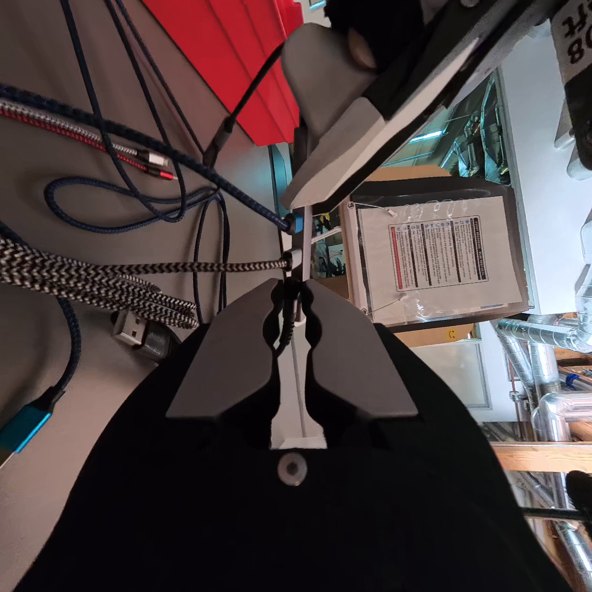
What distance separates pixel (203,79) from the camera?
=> approx. 277 mm
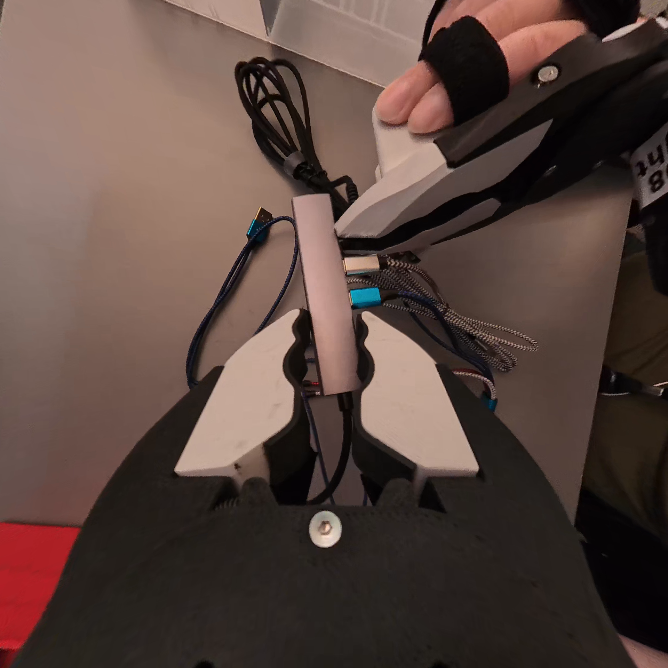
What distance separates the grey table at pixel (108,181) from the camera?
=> approx. 242 mm
